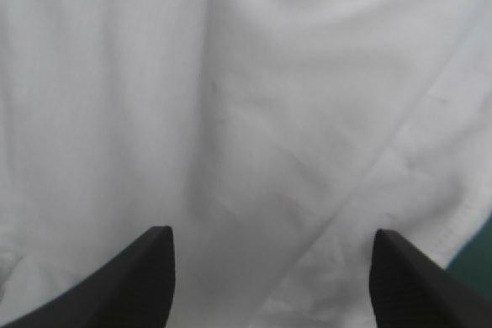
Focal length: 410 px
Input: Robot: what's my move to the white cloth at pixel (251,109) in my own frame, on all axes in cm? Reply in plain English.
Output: You'd move 0.7 cm left, 3.6 cm up and 3.2 cm forward.
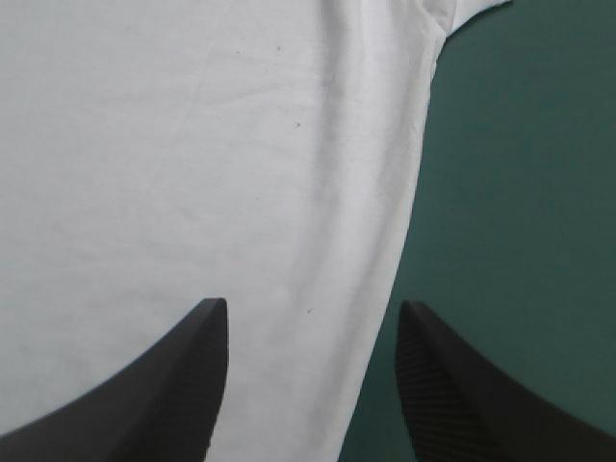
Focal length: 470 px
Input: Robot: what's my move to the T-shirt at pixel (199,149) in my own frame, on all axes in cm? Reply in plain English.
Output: You'd move 6.6 cm left, 0.6 cm up and 17.4 cm forward.
